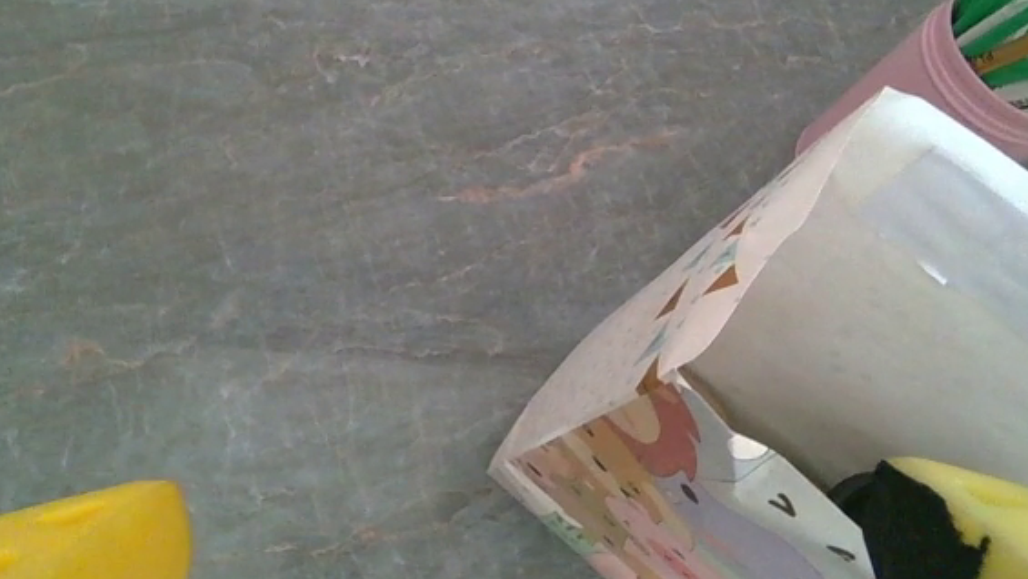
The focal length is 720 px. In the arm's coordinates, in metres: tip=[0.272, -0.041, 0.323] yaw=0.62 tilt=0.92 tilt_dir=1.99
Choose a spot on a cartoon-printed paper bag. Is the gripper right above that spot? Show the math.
Cartoon-printed paper bag: pixel (897, 303)
Spot straight below the gripper: (378, 553)
Gap right in the picture: about 0.172 m
Gap up in the picture: about 0.080 m
Picture right, in the arm's axes = (cos(yaw), sin(yaw)) = (cos(0.62), sin(0.62)) = (0.814, 0.581)
Picture up, in the arm's axes = (-sin(yaw), cos(yaw)) = (-0.581, 0.814)
Move = gap right * picture right + gap up * picture up = 0.172 * (0.814, 0.581) + 0.080 * (-0.581, 0.814) = (0.094, 0.165) m
Goal = tip + move = (0.272, -0.041) + (0.094, 0.165) = (0.366, 0.124) m
Length of the move = sqrt(0.094^2 + 0.165^2) = 0.190 m
Lined up (within 0.02 m)? 0.190 >= 0.02, so no
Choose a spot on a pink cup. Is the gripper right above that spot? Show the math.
Pink cup: pixel (930, 70)
Spot straight below the gripper: (378, 553)
Gap right in the picture: about 0.283 m
Gap up in the picture: about 0.248 m
Picture right, in the arm's axes = (cos(yaw), sin(yaw)) = (cos(0.62), sin(0.62)) = (0.814, 0.581)
Picture up, in the arm's axes = (-sin(yaw), cos(yaw)) = (-0.581, 0.814)
Move = gap right * picture right + gap up * picture up = 0.283 * (0.814, 0.581) + 0.248 * (-0.581, 0.814) = (0.086, 0.366) m
Goal = tip + move = (0.272, -0.041) + (0.086, 0.366) = (0.358, 0.325) m
Length of the move = sqrt(0.086^2 + 0.366^2) = 0.376 m
Lined up (within 0.02 m)? 0.376 >= 0.02, so no
